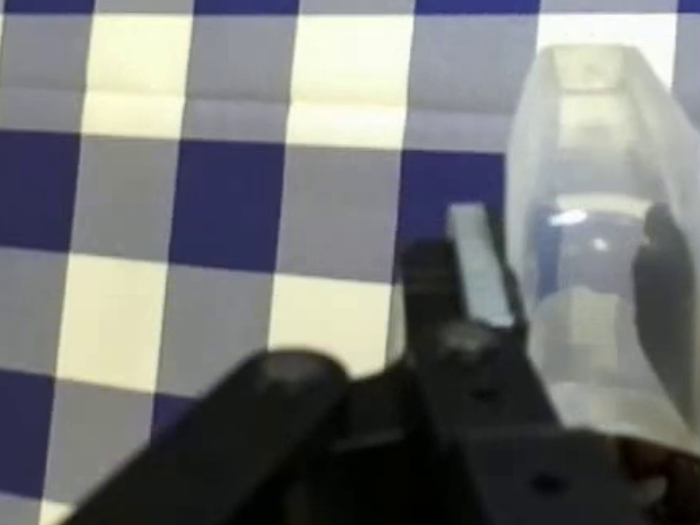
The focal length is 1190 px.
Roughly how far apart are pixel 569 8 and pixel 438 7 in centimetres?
4.2

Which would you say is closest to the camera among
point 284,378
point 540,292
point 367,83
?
point 284,378

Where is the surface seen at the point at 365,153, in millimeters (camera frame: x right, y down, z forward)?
(5, -35, 378)

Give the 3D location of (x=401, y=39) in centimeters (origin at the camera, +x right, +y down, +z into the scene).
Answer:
(1.6, -7.1, 37.4)

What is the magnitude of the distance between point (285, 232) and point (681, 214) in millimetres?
237

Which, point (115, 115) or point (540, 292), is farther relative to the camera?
point (115, 115)

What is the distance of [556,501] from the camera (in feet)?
0.317

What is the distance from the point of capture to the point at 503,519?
9.5cm

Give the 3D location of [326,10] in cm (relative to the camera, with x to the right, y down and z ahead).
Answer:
(-0.8, -8.3, 38.5)

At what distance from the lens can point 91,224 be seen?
0.419 metres

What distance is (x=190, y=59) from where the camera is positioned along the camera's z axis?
405 mm

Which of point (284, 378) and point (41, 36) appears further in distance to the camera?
point (41, 36)

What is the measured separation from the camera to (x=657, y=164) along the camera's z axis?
0.167 metres

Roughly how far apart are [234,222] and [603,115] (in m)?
0.231

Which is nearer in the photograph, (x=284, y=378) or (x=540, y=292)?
(x=284, y=378)

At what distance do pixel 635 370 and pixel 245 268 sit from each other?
0.251 metres

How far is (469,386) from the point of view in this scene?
0.395 feet

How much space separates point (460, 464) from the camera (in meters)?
0.103

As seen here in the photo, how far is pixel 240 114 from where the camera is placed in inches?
15.61

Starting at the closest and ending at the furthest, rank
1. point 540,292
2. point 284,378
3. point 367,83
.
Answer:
1. point 284,378
2. point 540,292
3. point 367,83

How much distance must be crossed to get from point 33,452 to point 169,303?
0.075 m

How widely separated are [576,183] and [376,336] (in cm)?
21.3

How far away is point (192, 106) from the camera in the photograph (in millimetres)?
404
